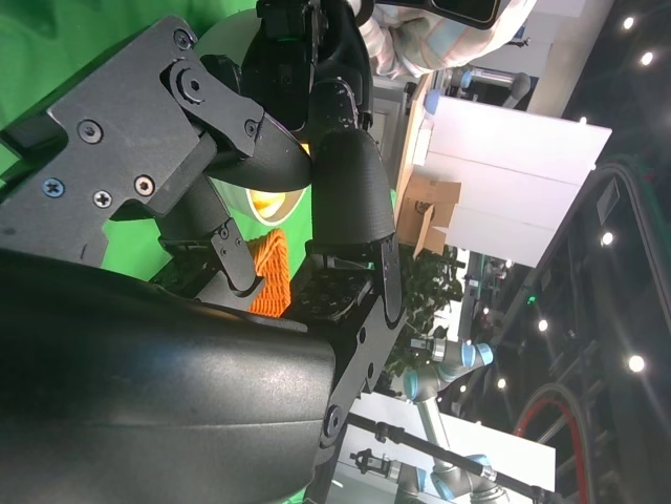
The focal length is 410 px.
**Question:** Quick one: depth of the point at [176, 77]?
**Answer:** 102 millimetres

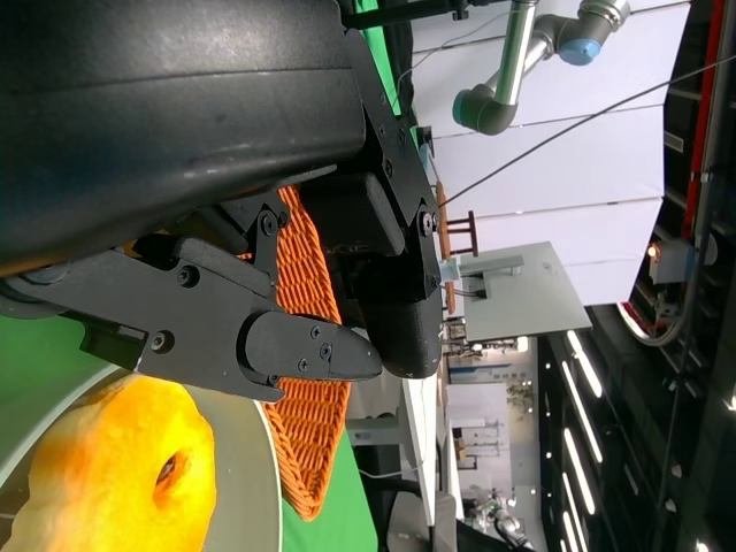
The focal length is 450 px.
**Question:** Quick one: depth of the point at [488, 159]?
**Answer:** 1914 millimetres

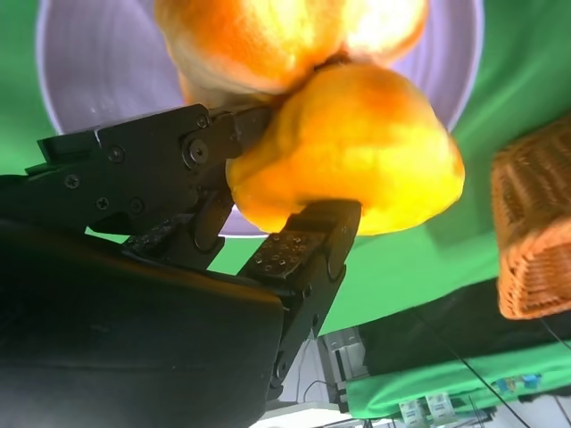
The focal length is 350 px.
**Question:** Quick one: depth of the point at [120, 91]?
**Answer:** 168 millimetres

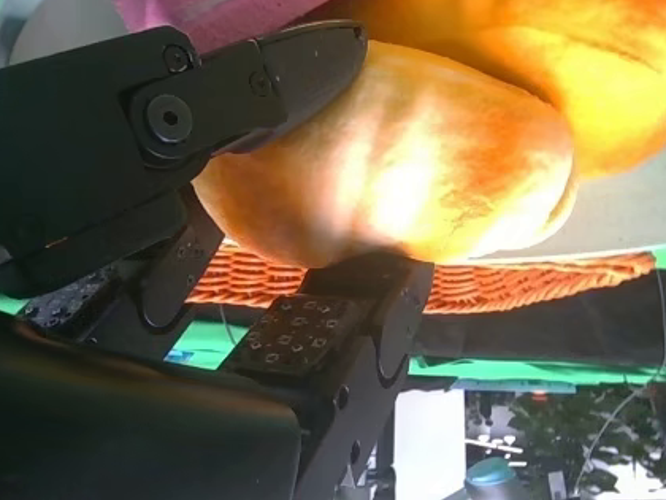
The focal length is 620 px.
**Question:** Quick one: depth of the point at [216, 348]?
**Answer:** 892 millimetres

